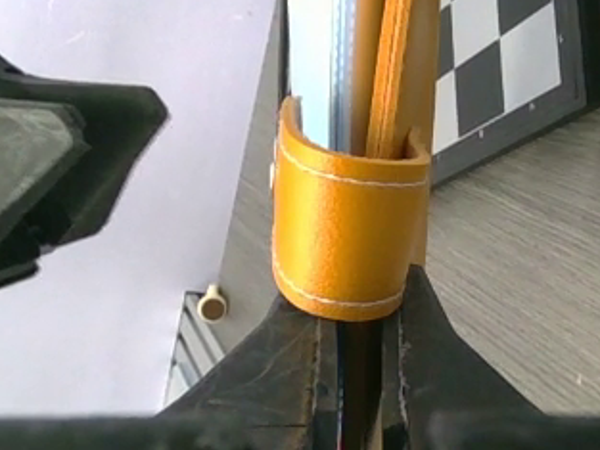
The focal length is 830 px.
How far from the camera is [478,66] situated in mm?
362

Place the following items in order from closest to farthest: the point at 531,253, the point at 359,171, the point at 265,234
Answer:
the point at 359,171 < the point at 531,253 < the point at 265,234

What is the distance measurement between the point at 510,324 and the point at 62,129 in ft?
0.688

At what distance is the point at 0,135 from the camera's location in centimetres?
24.2

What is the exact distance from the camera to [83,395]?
2.758 ft

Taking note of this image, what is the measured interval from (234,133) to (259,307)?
21.3 centimetres

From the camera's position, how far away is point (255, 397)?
8.6 cm

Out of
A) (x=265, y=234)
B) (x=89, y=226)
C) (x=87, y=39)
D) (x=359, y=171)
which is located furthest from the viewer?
(x=87, y=39)

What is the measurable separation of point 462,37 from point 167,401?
1.924 feet

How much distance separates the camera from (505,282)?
361mm

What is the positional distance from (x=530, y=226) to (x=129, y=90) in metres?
0.177

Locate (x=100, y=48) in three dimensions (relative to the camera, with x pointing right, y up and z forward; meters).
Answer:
(-0.173, 0.156, 0.741)

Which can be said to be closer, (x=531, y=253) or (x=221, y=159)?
(x=531, y=253)

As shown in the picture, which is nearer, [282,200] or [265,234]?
[282,200]

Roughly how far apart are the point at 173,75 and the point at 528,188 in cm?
48.3

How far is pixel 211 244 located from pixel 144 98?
0.572 metres

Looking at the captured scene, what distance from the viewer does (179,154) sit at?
793 millimetres

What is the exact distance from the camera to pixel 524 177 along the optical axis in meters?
0.355

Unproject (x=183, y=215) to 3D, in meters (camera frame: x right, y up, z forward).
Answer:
(-0.110, 0.010, 0.813)

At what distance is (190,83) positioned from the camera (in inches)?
30.54

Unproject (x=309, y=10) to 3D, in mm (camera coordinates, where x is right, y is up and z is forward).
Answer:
(2, 30, 114)

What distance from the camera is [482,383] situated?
87 millimetres
